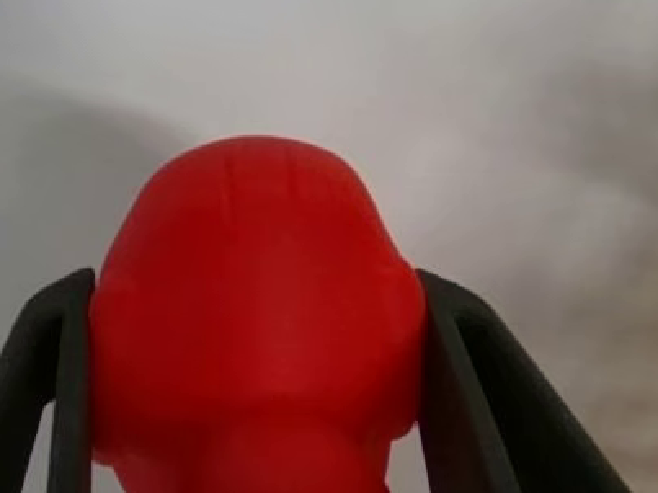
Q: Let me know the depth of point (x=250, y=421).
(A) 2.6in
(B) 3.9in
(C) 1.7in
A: B
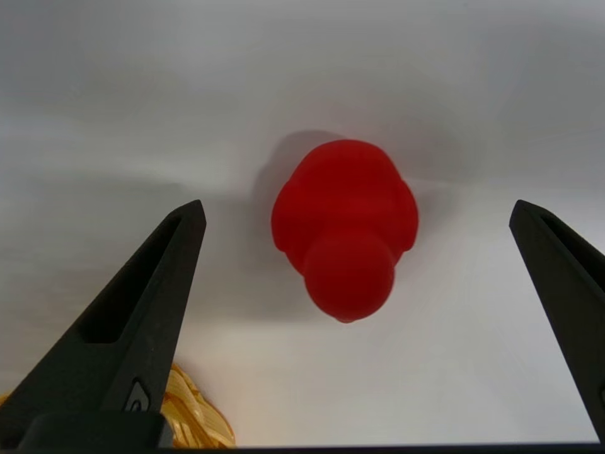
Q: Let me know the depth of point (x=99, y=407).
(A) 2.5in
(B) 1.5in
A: A
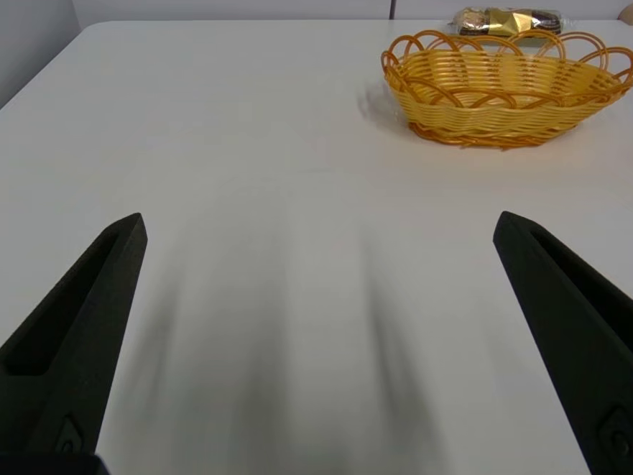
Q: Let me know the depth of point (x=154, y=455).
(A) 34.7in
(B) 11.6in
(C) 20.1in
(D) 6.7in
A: D
